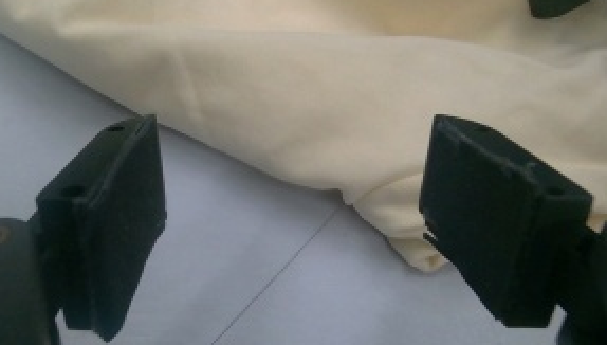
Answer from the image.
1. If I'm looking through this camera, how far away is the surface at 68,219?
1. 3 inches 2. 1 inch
1
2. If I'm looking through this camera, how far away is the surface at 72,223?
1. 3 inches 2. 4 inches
1
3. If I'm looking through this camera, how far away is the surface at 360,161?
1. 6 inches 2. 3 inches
1
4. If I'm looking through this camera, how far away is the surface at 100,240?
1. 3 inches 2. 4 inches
1
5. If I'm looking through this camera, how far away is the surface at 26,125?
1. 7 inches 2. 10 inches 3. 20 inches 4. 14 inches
1
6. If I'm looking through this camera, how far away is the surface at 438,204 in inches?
4 inches
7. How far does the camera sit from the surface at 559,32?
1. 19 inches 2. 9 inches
2
